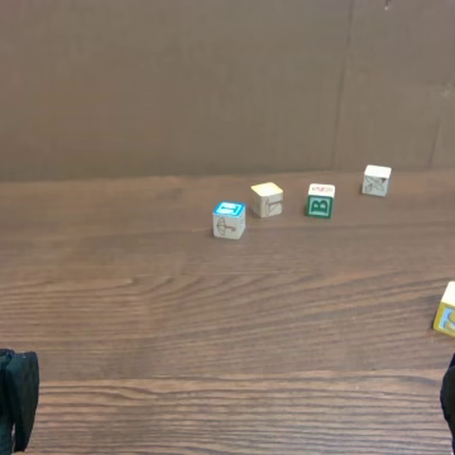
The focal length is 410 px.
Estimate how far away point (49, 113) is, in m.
0.619
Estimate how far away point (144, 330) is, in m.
0.343
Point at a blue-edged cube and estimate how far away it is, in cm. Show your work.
Pixel: (229, 212)
Endpoints: (227, 238), (230, 203)
Size in pixels = sqrt((230 - 227)**2 + (238 - 203)**2) = 35 px
Physical size ~ 4.0 cm
Distance = focal length * physical size / size in pixels = 410 * 4.0 / 35 = 46.9 cm
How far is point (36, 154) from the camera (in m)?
0.657
